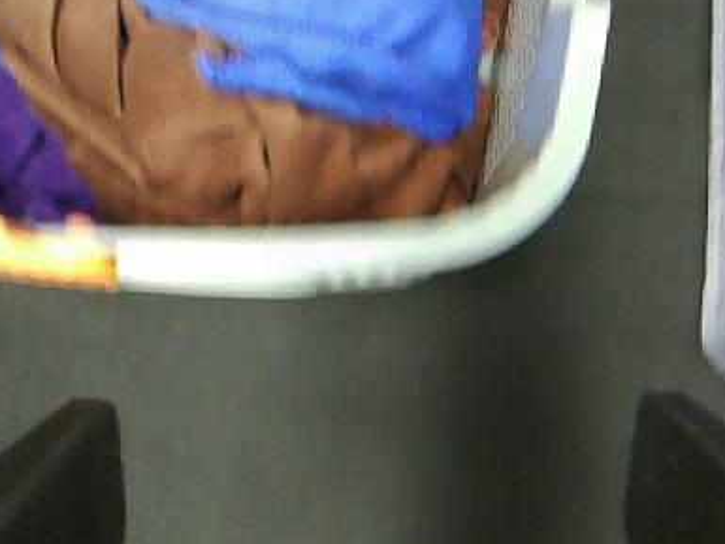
What depth would a depth sensor at the camera report for pixel (334, 319)? [centimetres] Answer: Roughly 42.1cm from the viewpoint.
what's the real distance pixel (580, 447) to pixel (311, 294)
[centimetres] Answer: They're about 13.7cm apart.
Depth to pixel (580, 447), please. [centimetres] Answer: About 41.3cm from the camera.
In this picture, how far from the camera is pixel (552, 140)? [centimetres] Answer: Pixel (552, 140) sits about 23.5cm away.
Pixel (215, 217) is how far from the camera? [centimetres] Answer: About 37.9cm from the camera.
